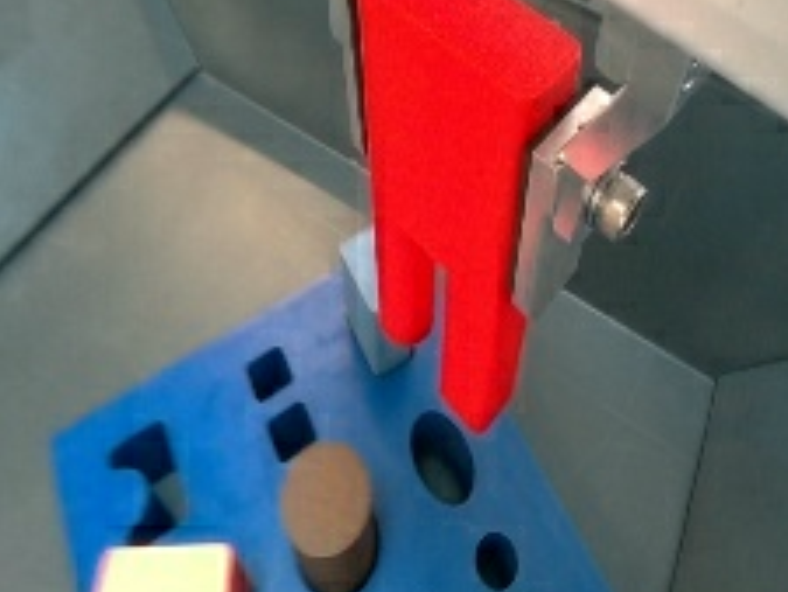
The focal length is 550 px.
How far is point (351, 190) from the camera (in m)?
0.458
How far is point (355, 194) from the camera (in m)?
0.457
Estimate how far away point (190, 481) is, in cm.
29.3
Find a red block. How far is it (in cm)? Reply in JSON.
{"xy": [460, 78], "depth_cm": 11.0}
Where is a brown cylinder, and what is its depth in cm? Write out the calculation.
Location: (327, 492)
Edge pixels: (286, 526), (373, 514)
Apparent span = sqrt((373 - 286)**2 + (526 - 514)**2) = 88 px
Physical span ~ 3.8 cm
Depth = focal length * physical span / apparent span = 550 * 3.8 / 88 = 23.8 cm
